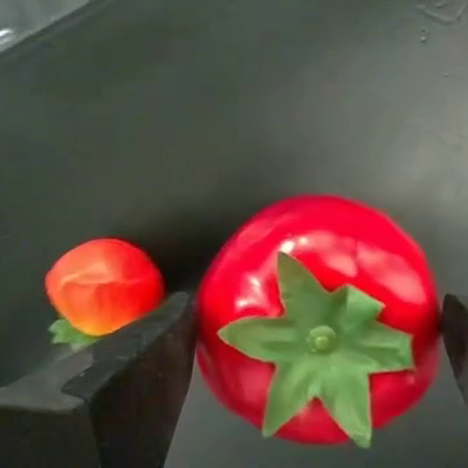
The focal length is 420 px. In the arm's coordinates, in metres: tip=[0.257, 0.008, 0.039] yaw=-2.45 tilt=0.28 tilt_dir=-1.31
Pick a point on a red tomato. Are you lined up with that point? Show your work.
Red tomato: pixel (317, 319)
Spot straight below the gripper: (322, 311)
Error right in the picture: about -0.003 m
Error up in the picture: about 0.003 m
Picture right, in the arm's axes = (cos(yaw), sin(yaw)) = (cos(-2.45), sin(-2.45)) = (-0.770, -0.638)
Picture up, in the arm's axes = (-sin(yaw), cos(yaw)) = (0.638, -0.770)
Move = error right * picture right + error up * picture up = -0.003 * (-0.770, -0.638) + 0.003 * (0.638, -0.770) = (0.004, 0.000) m
Target = tip + move = (0.257, 0.008) + (0.004, 0.000) = (0.261, 0.008) m
Length of the move = sqrt(0.004^2 + 0.000^2) = 0.004 m
Lined up (within 0.02 m)? 0.004 < 0.02, so yes
